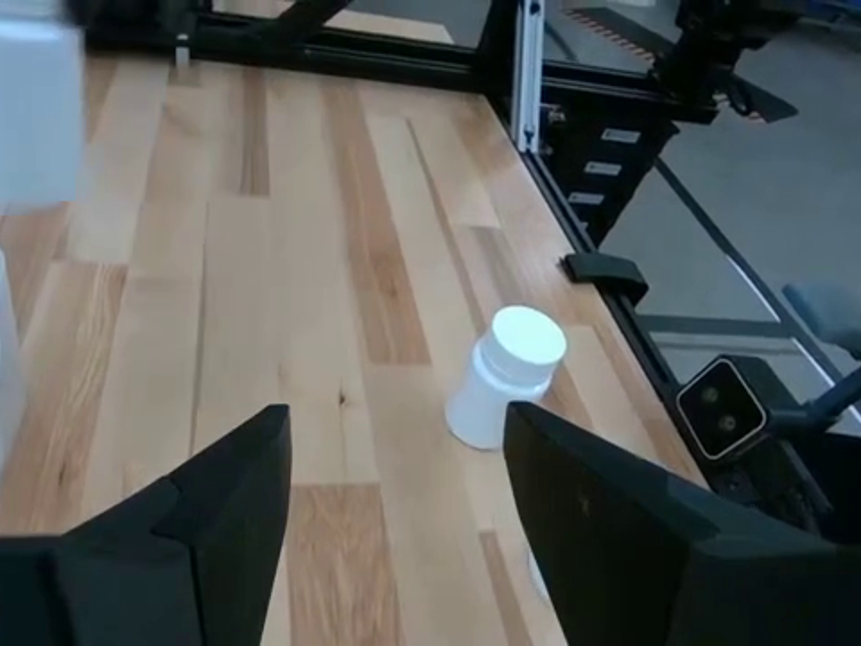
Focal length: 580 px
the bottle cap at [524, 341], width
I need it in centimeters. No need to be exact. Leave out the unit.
3

